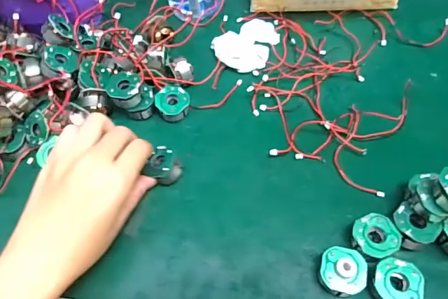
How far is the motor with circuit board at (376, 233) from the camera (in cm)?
29.2
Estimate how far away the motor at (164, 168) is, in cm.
33.7
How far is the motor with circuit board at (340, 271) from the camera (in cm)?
27.9
